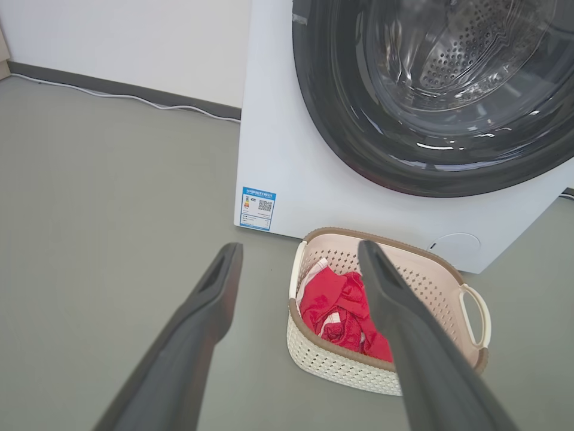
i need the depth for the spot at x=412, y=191 48.8cm or so.
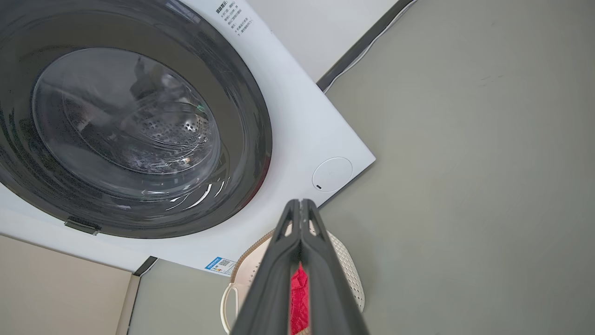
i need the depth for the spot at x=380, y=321 39.3cm or so.
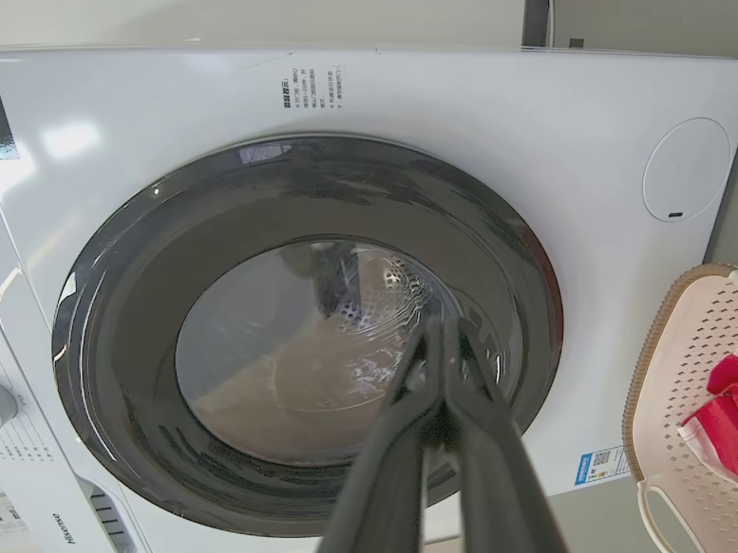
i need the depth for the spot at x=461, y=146 40.2cm or so.
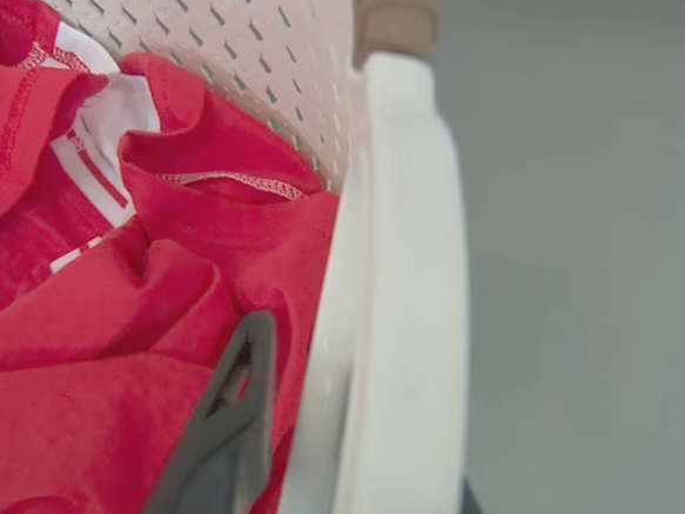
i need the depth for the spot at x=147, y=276 12.9cm or so.
